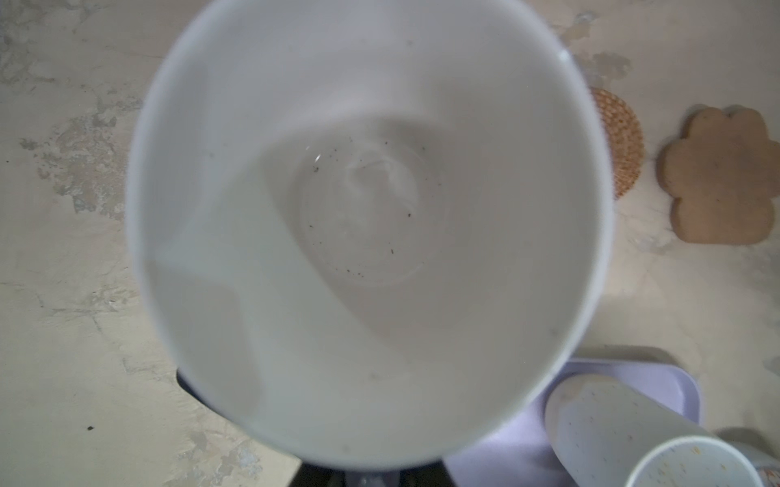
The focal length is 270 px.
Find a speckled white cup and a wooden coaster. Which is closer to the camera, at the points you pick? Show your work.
Speckled white cup: at (621, 442), depth ≈ 18.1 cm
Wooden coaster: at (618, 119), depth ≈ 26.0 cm
Compare the depths: 18.1 < 26.0
Closer to the camera: speckled white cup
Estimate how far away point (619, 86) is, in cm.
26.5
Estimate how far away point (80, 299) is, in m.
0.274
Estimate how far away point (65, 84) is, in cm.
27.5
